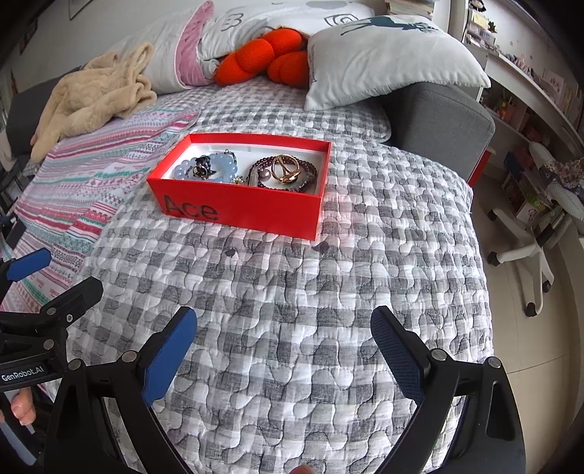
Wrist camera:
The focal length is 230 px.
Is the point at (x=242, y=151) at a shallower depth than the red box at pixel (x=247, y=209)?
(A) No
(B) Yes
A
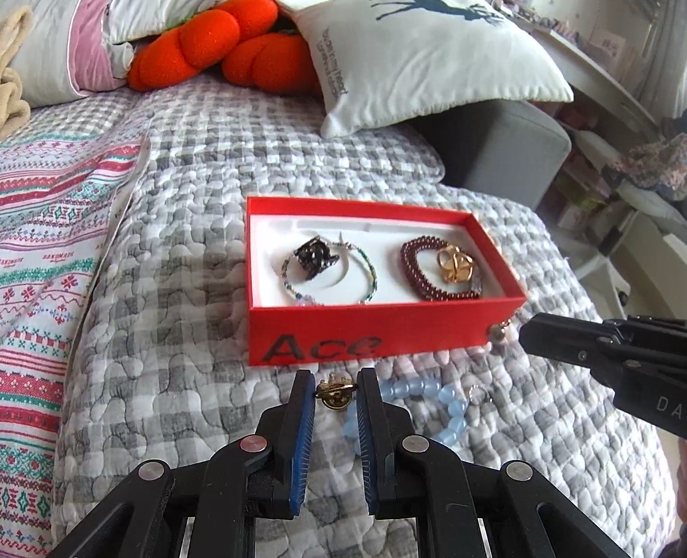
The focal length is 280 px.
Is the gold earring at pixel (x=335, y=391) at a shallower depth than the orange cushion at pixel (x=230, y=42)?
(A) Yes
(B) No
A
